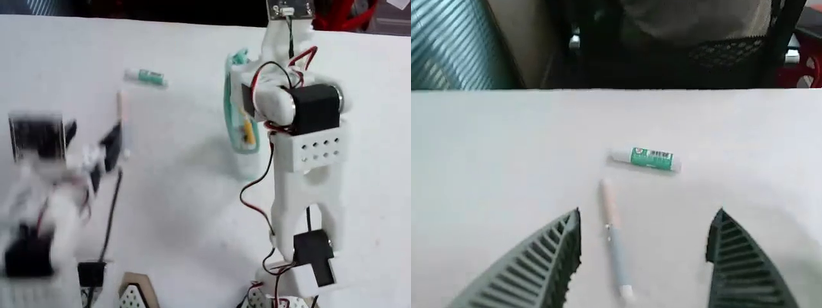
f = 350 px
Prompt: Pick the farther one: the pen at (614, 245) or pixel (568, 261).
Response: The pen at (614, 245).

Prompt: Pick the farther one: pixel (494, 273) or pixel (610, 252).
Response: Pixel (610, 252).

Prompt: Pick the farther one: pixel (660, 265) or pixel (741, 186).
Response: Pixel (741, 186).

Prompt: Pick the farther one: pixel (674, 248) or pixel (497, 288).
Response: Pixel (674, 248).

